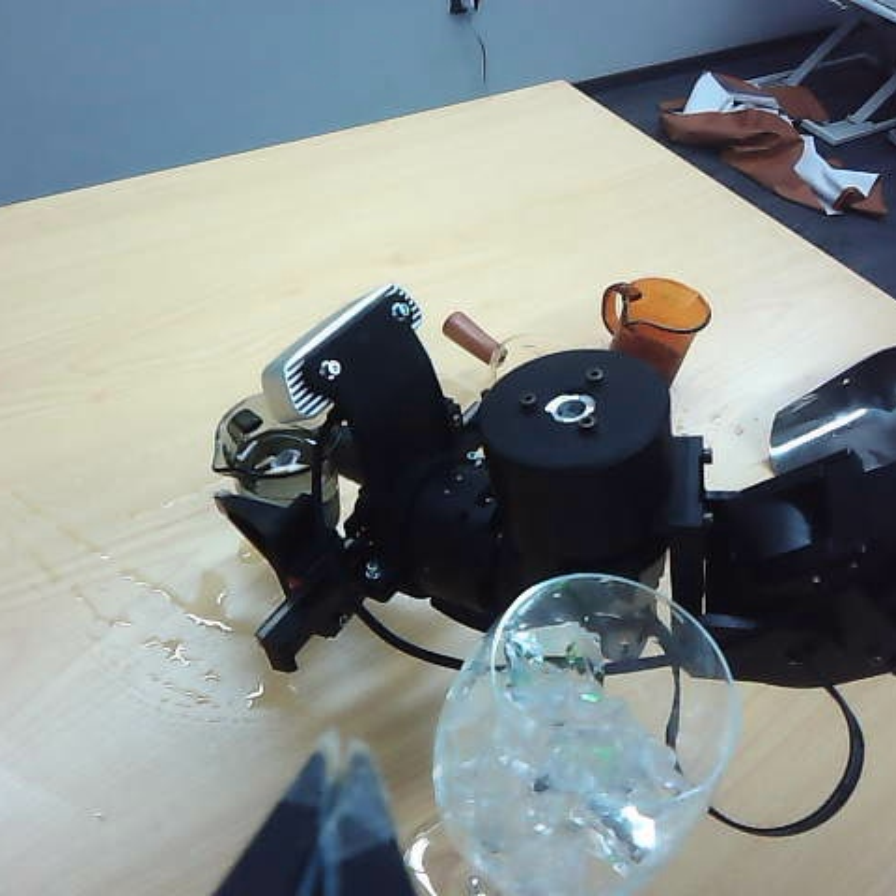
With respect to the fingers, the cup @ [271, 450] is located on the left.
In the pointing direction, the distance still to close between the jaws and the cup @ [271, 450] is 293 millimeters.
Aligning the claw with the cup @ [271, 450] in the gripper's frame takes 63 millimeters to the left and 120 millimeters down.
